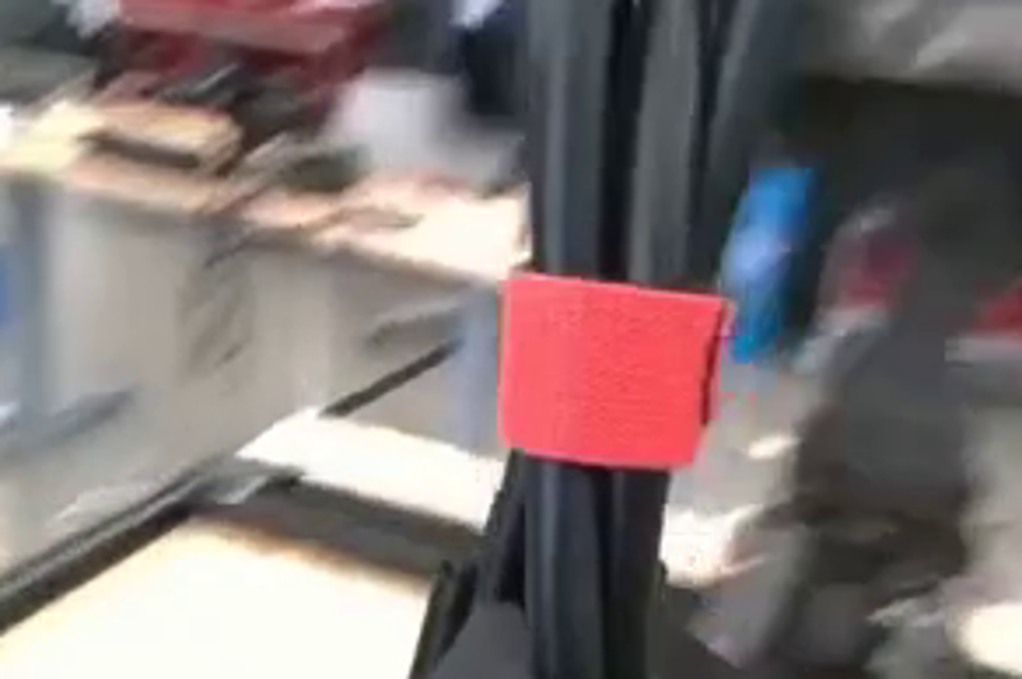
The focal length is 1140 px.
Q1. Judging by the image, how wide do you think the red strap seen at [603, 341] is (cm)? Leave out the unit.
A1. 1.5

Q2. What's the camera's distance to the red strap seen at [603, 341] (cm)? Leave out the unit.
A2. 7.7

